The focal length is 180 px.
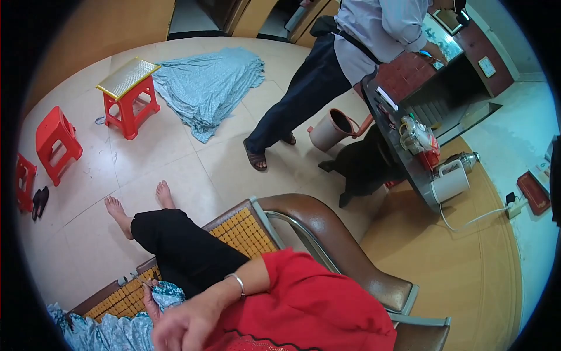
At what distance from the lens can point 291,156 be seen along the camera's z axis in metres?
1.340

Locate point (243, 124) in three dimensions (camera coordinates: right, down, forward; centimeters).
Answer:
(-34.2, -40.6, 122.2)

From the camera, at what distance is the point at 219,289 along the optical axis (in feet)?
0.677

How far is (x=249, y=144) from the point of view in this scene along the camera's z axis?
3.653 feet

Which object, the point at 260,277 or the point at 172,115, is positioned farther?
the point at 172,115

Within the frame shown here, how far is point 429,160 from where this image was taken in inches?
32.30

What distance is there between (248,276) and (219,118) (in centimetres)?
110.1

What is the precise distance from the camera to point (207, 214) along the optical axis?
0.877 metres

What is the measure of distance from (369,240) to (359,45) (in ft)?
4.726

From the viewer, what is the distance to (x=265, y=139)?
104.4 cm

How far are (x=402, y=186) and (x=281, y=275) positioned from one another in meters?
2.180

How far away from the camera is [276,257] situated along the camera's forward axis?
32.3cm

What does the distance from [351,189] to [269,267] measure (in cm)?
127.2

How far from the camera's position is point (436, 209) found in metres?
0.834

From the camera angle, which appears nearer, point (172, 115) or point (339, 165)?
point (172, 115)

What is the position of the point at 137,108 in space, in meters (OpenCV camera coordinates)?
(-1.056, -0.501, 0.818)

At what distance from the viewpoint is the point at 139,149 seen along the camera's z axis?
0.759 meters

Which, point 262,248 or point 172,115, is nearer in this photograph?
point 262,248

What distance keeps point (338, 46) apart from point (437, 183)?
3.135 ft

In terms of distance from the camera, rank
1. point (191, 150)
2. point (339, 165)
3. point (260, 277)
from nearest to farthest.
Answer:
1. point (260, 277)
2. point (191, 150)
3. point (339, 165)

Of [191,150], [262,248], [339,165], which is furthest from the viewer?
[339,165]

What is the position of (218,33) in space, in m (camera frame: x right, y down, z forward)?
(-0.898, -1.822, 1.520)

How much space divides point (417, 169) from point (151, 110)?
5.759 feet
